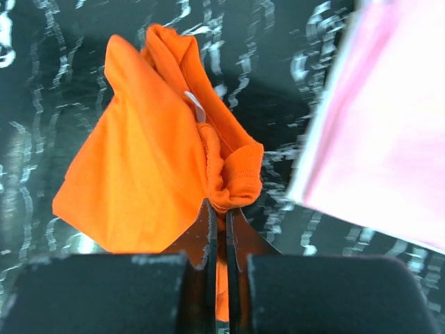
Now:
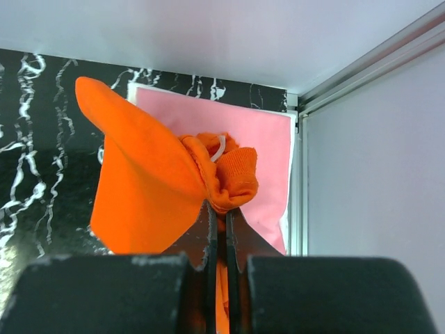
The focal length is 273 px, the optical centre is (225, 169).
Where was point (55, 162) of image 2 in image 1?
[239, 63]
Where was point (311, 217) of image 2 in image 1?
out of view
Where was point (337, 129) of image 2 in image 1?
out of view
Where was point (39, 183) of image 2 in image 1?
[217, 86]
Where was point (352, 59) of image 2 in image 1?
out of view
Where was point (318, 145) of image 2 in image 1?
out of view
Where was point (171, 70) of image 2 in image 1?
out of view
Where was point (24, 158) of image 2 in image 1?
[205, 51]
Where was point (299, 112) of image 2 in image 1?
out of view
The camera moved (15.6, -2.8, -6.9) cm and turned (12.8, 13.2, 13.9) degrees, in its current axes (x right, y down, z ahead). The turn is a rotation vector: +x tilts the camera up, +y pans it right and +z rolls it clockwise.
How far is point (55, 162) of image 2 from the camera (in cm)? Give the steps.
Match in image 1: (239, 63)
Lens distortion: small
Without the rotation = (239, 63) rotated by (-12.8, -13.2, -13.9) degrees = (159, 134)
Shift in x = 159 - 55 = 104 px
Pixels from centre = 159 - 225 = -66 px
Depth = (focal length * move right - pixels from centre * move ahead) / shift = (273 * 15.6 - (-66) * (-6.9)) / 104 = (4258.8 - 455.4) / 104 = 3803.4 / 104 = 36.6 cm
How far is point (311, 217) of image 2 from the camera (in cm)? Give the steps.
Match in image 1: out of view, so can't triangulate
Depth by eye: about 45.7 cm
